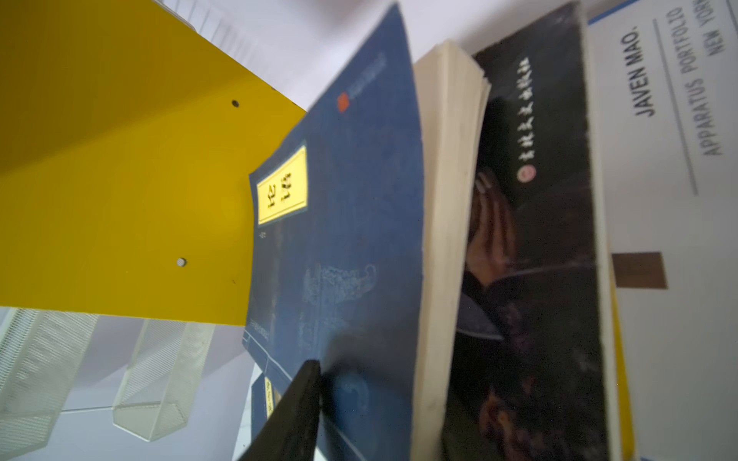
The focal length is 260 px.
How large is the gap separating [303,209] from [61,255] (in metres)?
0.140

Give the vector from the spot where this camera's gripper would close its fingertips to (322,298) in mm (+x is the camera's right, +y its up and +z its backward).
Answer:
(-16, 22, -10)

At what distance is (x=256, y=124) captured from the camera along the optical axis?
0.751 feet

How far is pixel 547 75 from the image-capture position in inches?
3.49

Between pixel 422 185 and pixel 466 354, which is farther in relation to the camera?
pixel 466 354

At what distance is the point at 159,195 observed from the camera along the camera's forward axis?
6.92 inches

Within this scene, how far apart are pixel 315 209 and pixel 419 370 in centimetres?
7.6

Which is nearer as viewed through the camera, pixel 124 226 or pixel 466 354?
pixel 466 354

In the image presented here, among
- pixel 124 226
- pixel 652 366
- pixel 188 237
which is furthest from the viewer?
pixel 188 237

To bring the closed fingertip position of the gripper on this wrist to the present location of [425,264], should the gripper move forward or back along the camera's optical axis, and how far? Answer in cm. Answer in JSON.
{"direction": "back", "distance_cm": 3.1}

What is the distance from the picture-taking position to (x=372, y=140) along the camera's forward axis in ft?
0.266

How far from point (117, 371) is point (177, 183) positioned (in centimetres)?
52.3

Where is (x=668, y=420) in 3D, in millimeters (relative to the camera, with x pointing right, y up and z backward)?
(95, -58, -81)

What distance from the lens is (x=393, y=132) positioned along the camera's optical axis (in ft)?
0.241

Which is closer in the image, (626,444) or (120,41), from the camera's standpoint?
(626,444)

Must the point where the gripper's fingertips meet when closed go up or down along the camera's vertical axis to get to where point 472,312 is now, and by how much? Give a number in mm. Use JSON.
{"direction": "up", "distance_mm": 21}

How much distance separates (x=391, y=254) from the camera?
0.072 meters

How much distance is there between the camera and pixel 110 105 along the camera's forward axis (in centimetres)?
16.3

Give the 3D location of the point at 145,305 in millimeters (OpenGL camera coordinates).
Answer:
(-140, -49, -165)

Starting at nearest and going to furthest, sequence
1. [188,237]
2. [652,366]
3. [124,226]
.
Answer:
1. [652,366]
2. [124,226]
3. [188,237]

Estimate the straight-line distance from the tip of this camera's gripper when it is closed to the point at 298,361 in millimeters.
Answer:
41

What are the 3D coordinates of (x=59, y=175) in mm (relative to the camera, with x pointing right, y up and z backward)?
(-172, 25, -145)

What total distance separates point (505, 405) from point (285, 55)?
0.383 metres

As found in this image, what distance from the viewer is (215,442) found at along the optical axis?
22.90 inches

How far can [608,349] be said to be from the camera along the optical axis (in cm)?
6.6

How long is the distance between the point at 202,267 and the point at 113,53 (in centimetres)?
14.2

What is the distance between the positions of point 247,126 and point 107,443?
0.622m
